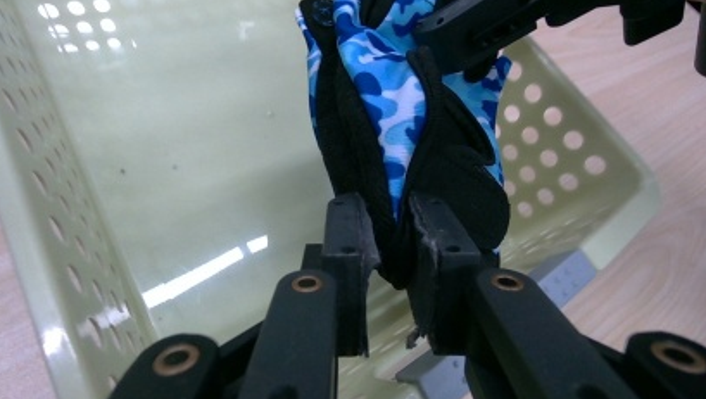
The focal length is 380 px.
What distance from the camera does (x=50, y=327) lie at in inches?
3.21

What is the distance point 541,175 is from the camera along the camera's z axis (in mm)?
197

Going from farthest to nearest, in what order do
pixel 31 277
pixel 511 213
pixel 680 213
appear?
1. pixel 680 213
2. pixel 511 213
3. pixel 31 277

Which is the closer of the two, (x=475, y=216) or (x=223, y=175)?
(x=475, y=216)

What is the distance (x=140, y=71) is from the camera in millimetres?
208

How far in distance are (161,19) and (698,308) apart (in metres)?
0.39

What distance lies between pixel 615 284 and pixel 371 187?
22.2cm

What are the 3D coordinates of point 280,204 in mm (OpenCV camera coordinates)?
(-38, 3, 197)

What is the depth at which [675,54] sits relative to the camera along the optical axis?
0.42 meters

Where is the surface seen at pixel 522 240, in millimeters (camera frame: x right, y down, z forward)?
(95, 23, 210)

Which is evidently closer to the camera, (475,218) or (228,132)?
(475,218)

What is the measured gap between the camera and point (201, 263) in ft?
0.56

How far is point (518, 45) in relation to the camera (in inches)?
7.20

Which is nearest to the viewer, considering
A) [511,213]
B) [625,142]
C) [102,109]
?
[625,142]

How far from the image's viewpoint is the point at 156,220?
6.87 inches

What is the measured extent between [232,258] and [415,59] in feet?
0.41

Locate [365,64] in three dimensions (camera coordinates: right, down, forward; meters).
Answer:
(0.003, -0.037, 0.102)

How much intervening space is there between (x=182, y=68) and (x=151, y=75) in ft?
0.06

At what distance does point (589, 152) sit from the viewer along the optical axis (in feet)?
0.57

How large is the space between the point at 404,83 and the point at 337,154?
0.03 metres

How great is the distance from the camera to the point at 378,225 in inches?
3.80

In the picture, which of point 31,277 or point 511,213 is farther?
point 511,213

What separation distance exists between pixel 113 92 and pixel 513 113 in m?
0.21
